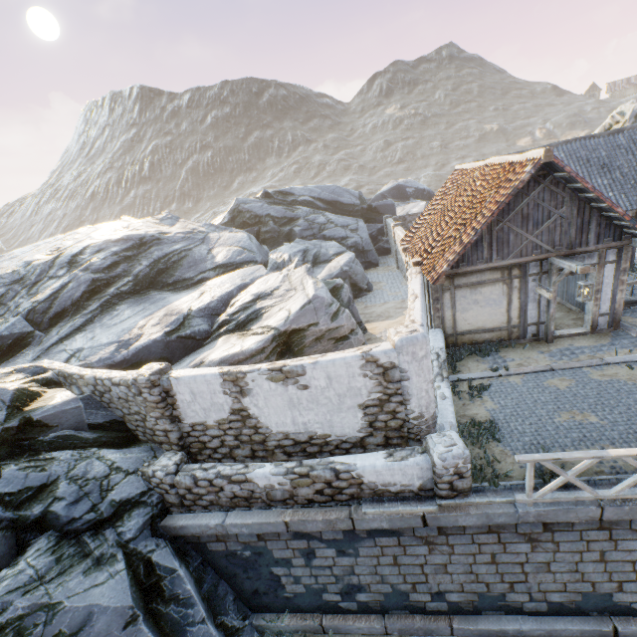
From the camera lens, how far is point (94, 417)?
8523 mm

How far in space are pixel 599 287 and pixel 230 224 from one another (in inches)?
972

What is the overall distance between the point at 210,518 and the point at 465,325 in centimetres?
953

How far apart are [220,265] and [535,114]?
310 ft

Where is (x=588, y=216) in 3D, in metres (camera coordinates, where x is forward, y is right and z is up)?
(9.20, 7.81, 2.95)

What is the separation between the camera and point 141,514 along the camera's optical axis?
711 centimetres

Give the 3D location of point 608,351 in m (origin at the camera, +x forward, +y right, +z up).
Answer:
(9.71, 8.85, -1.02)

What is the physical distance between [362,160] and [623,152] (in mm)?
67624

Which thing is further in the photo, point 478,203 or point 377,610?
point 478,203

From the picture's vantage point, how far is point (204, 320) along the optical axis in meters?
12.6

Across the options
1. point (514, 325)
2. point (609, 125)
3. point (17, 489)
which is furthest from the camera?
point (609, 125)

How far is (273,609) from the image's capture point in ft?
25.5

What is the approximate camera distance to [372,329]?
1459 cm

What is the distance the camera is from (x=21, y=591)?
5.37 meters

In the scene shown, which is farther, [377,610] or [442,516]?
[377,610]

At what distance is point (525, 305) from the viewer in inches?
417

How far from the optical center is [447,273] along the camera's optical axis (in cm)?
1019

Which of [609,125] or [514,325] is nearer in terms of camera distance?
[514,325]

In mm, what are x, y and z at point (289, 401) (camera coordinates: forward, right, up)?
(7207, -664, -1881)

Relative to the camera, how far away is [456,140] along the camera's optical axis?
237 ft

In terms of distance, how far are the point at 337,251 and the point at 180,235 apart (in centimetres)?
991

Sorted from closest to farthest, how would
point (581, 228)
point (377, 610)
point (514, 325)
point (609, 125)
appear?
point (377, 610) < point (581, 228) < point (514, 325) < point (609, 125)

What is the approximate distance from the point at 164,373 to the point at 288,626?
6.66 m
